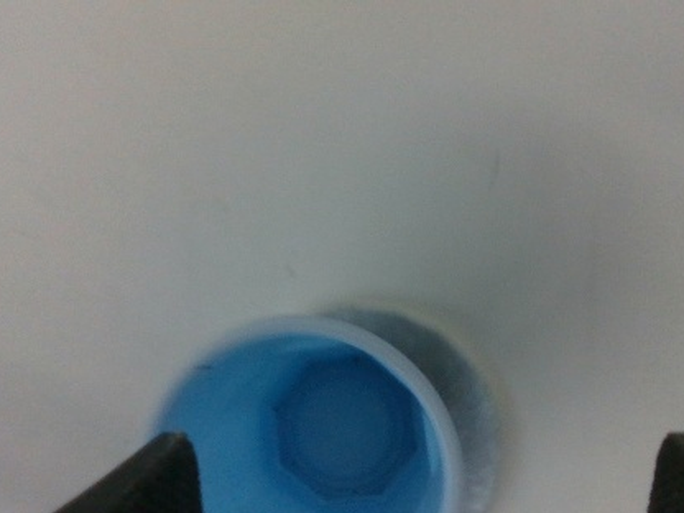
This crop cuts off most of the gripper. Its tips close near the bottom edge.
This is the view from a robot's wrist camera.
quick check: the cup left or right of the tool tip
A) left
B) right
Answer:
A
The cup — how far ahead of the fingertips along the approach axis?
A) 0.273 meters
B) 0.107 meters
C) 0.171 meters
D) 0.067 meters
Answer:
B
